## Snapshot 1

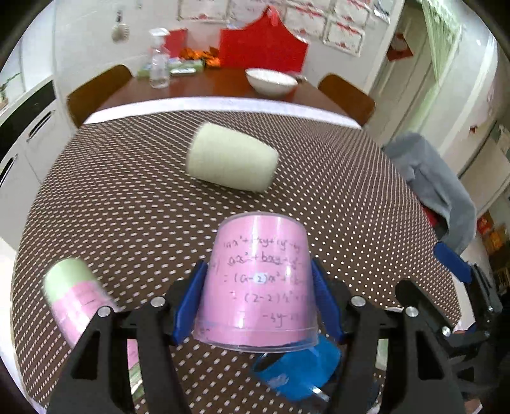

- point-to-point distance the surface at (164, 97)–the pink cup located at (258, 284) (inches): 22
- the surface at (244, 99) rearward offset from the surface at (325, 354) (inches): 14
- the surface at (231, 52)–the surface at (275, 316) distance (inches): 39
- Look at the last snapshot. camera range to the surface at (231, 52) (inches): 26
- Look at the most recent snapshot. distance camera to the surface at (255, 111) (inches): 17
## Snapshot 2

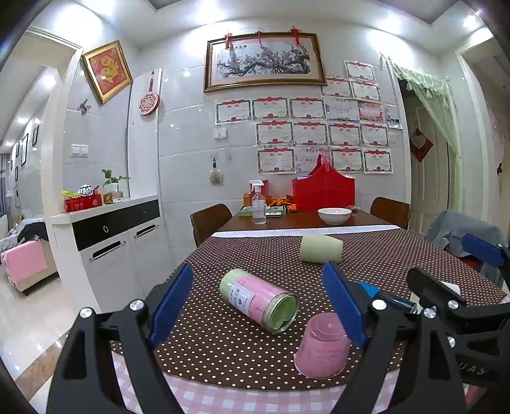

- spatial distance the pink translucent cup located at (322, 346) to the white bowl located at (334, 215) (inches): 29
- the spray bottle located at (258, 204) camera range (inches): 38
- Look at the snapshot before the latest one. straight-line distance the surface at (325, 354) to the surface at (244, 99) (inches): 22
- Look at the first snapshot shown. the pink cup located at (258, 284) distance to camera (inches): 3
